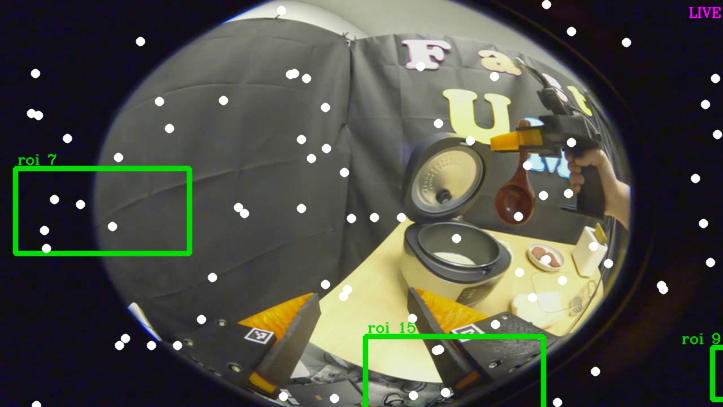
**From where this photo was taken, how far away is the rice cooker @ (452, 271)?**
0.312 meters

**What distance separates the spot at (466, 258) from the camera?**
0.491 meters

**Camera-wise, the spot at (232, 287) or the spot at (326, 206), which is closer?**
The spot at (232, 287)

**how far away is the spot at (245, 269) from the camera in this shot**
0.631 meters

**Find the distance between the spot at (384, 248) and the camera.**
0.689 meters

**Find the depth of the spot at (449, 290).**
0.299 meters

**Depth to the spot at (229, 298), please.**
0.546 meters

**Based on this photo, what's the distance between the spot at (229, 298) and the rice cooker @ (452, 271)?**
0.881 meters

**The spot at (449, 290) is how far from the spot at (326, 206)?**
0.796 meters

